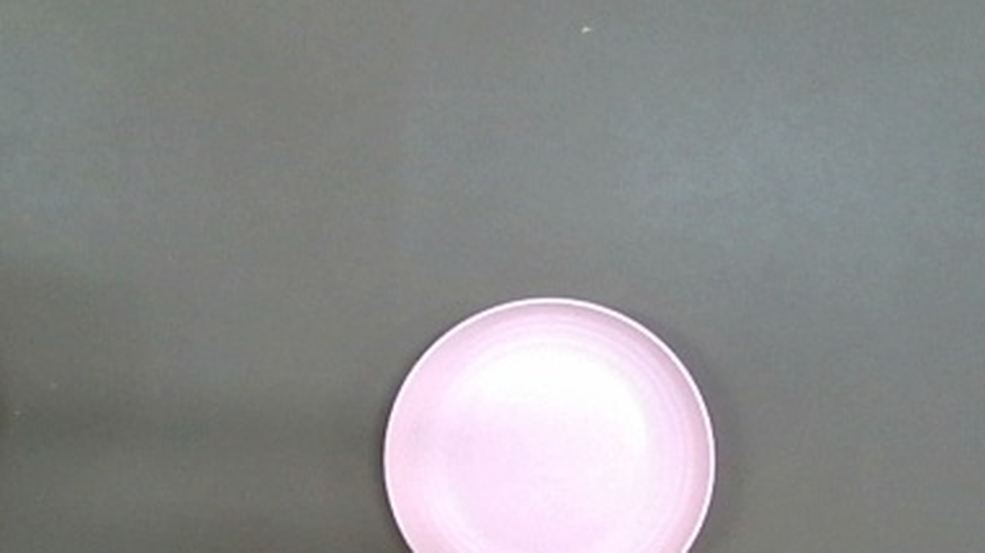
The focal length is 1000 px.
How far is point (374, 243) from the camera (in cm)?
60.4
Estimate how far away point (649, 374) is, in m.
0.590
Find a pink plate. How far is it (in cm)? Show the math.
Pixel: (551, 461)
Endpoints: (384, 461), (716, 461)
Size in pixels = 716 - 384 = 332 px
Physical size ~ 19.8 cm
Distance from the camera = focal length * physical size / size in pixels = 1000 * 19.8 / 332 = 59.6 cm
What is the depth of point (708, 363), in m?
0.603
